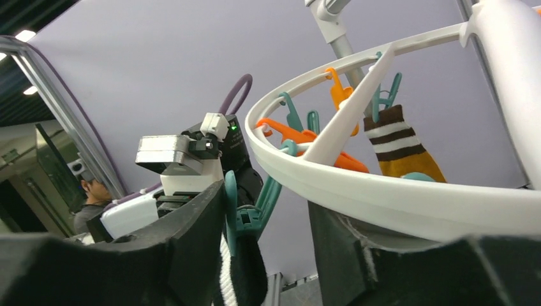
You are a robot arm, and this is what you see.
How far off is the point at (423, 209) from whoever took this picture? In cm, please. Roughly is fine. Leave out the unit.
8
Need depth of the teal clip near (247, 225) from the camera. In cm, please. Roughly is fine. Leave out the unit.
15
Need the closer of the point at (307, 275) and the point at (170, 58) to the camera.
point at (170, 58)
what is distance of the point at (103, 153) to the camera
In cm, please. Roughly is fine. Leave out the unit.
79
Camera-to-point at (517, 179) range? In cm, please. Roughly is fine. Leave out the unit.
71
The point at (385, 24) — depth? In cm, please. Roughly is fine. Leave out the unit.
65
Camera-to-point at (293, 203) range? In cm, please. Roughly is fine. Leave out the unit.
78
